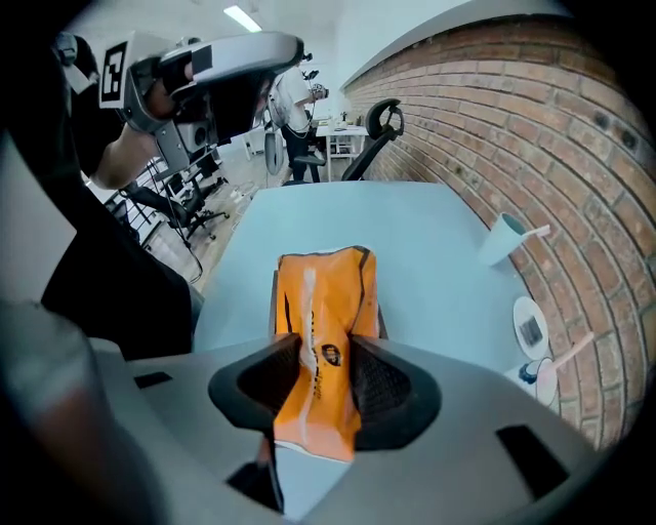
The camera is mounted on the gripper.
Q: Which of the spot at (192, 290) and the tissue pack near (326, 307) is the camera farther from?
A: The spot at (192, 290).
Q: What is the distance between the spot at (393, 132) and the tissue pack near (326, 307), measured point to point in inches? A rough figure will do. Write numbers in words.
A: Twenty-eight inches.
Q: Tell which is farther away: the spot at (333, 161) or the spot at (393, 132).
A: The spot at (333, 161).
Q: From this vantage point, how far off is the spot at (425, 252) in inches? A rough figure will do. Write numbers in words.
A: Thirteen inches.
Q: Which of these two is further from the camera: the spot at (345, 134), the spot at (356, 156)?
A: The spot at (356, 156).
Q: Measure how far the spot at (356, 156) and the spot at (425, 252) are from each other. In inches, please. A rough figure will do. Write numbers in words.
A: Sixty-three inches.
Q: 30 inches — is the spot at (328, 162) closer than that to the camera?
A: No.
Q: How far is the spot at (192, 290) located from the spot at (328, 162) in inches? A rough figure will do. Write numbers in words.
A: Sixty-seven inches.
